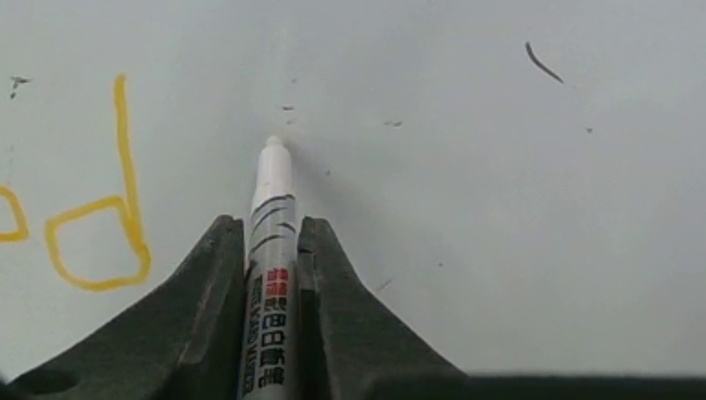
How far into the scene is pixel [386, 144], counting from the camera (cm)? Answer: Approximately 20.4 cm.
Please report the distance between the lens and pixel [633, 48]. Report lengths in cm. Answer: Around 19.0 cm.
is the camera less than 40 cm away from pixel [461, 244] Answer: Yep.
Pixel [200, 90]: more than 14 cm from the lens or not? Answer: Yep.
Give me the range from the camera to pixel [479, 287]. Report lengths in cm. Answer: 22.1 cm from the camera.
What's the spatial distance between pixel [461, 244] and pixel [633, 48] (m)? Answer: Around 0.067 m, point to point.
